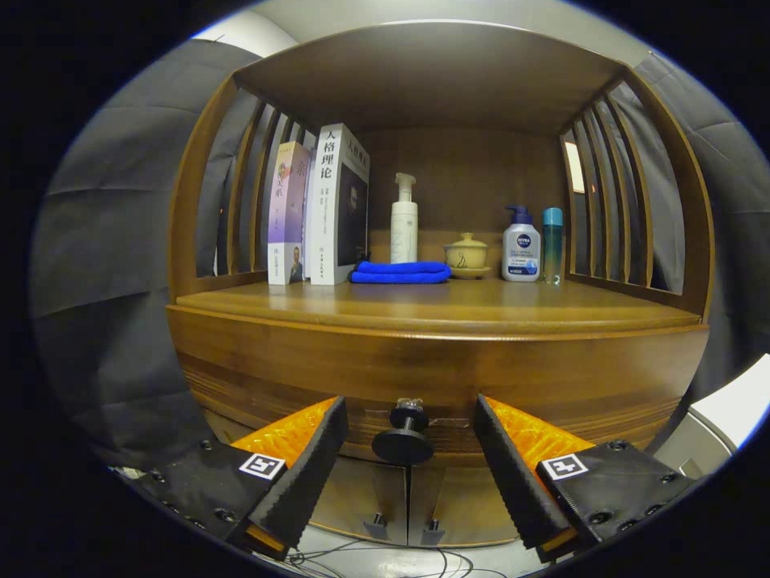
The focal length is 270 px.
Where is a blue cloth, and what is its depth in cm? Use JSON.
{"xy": [408, 267], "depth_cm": 35.0}
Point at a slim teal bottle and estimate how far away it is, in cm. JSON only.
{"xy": [552, 214], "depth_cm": 37.2}
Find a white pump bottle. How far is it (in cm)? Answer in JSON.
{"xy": [405, 208], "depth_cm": 39.2}
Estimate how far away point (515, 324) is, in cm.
16.1
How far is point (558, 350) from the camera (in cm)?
15.1
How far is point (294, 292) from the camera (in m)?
0.264
